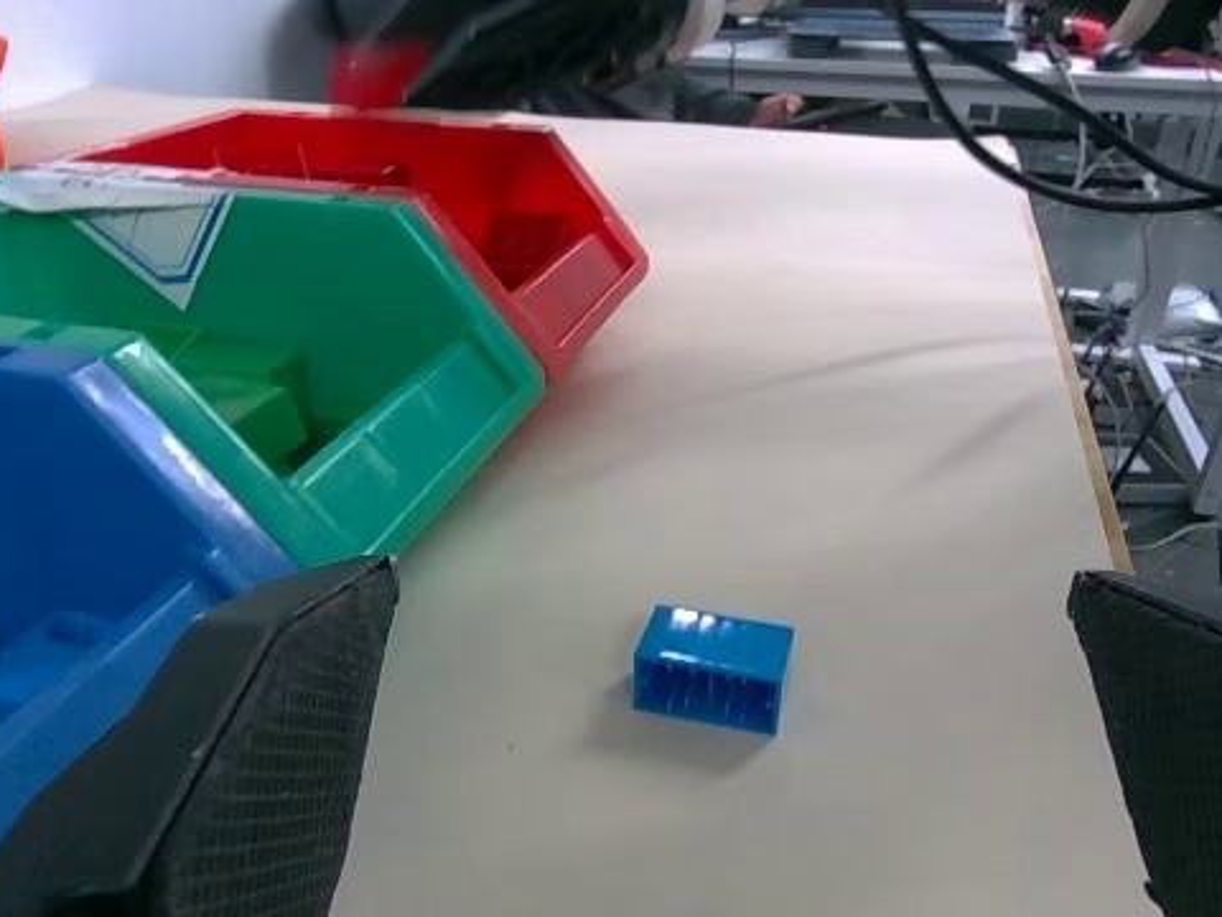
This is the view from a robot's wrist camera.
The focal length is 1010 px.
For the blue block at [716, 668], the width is 0.032 m.
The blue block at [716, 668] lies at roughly 0.206 m from the camera.
